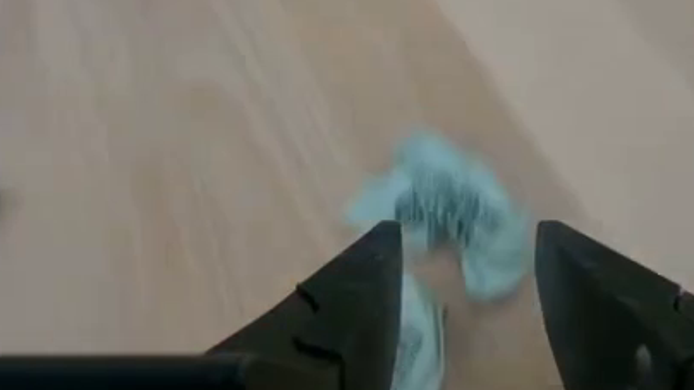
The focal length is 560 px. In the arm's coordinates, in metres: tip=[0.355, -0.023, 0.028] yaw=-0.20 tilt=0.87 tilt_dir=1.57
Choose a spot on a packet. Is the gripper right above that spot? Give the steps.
Packet: pixel (437, 207)
Going straight down, the gripper lands at: (489, 289)
Error right in the image ≈ -0.013 m
Error up in the image ≈ 0.024 m
Image right, in the arm's axes = (cos(yaw), sin(yaw)) = (cos(-0.20), sin(-0.20)) = (0.980, -0.199)
Image up, in the arm's axes = (-sin(yaw), cos(yaw)) = (0.199, 0.980)
Move = error right · image right + error up · image up = -0.013 · (0.980, -0.199) + 0.024 · (0.199, 0.980) = (-0.008, 0.026) m
New position = tip + move = (0.355, -0.023) + (-0.008, 0.026) = (0.347, 0.003) m
Length of the move = √((-0.008)² + 0.026²) = 0.027 m
Lined up (within 0.02 m)? 0.027 ≥ 0.02, so no
